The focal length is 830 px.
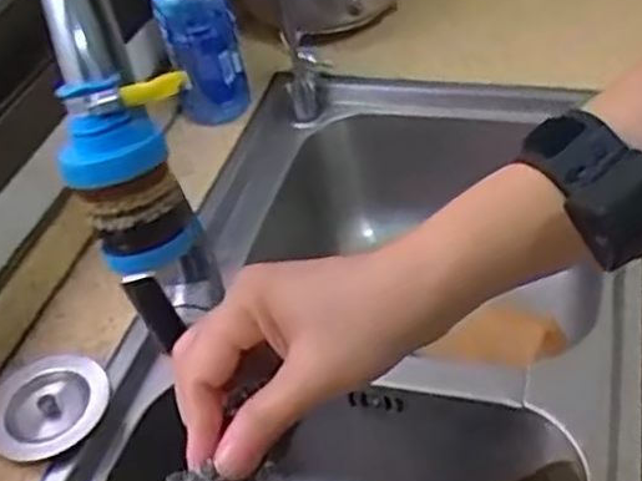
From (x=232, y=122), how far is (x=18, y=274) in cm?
28.5

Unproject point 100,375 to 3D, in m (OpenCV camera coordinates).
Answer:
(-0.163, 0.100, 0.647)

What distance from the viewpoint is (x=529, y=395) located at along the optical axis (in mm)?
608

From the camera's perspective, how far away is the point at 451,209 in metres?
0.355

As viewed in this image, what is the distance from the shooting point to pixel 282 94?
0.915 meters

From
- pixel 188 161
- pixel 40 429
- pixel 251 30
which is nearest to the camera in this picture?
pixel 40 429

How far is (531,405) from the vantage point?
1.978 ft

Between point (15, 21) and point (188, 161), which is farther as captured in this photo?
point (188, 161)

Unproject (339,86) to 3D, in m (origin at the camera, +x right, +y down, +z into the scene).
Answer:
(0.021, -0.168, 0.900)

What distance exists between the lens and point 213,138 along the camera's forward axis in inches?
34.74

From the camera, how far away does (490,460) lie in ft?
2.275

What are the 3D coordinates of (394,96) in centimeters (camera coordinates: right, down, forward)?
(7.9, -15.5, 88.5)

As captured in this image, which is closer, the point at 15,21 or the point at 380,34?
the point at 15,21

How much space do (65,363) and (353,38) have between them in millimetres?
483

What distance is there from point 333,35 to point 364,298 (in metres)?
0.645

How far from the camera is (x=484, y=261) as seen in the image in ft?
1.138

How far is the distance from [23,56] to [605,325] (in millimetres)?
534

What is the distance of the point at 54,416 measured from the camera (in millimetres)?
629

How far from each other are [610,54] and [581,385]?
0.542 m

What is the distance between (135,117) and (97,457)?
13.65 inches

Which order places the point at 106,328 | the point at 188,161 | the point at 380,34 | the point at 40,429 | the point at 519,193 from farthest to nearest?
the point at 380,34, the point at 188,161, the point at 106,328, the point at 40,429, the point at 519,193

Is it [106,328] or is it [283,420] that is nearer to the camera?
[283,420]

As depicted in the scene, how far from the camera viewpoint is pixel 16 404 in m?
0.637
